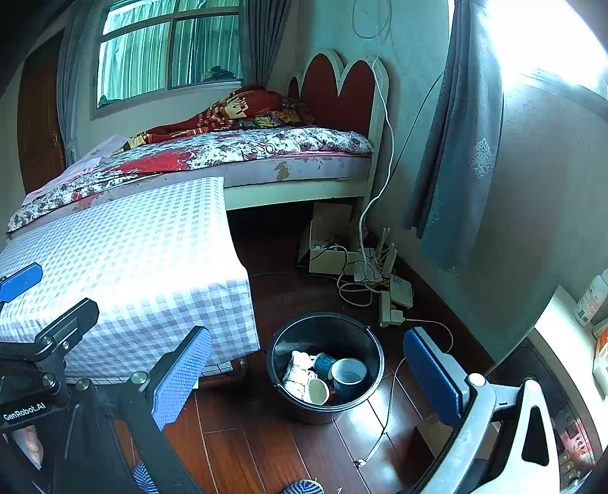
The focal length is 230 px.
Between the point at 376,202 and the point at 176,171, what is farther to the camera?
the point at 376,202

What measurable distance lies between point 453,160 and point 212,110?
5.887ft

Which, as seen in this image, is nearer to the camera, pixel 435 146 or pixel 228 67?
pixel 435 146

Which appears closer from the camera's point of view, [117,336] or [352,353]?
[117,336]

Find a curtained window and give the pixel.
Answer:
[171, 49]

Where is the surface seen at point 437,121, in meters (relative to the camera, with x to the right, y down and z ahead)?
(0.378, -0.400, 0.502)

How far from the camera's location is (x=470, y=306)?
26.55 inches

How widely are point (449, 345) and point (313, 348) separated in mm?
519

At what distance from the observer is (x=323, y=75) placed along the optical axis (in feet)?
3.803

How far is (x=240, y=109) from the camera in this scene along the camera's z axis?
1.286m

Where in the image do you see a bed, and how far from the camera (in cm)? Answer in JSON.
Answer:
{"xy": [243, 152], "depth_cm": 77.5}

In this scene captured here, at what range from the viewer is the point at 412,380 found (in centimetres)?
61.8

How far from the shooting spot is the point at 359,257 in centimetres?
96.8

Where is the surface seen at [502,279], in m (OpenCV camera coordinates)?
(0.622, 0.057, 0.542)

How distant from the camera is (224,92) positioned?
1.649m

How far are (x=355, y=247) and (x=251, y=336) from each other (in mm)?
695

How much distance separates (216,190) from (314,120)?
1.132 m

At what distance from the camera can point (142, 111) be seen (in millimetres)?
1400

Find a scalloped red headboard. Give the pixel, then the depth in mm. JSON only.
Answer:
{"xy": [342, 91], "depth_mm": 1043}

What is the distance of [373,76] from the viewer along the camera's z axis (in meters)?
0.794
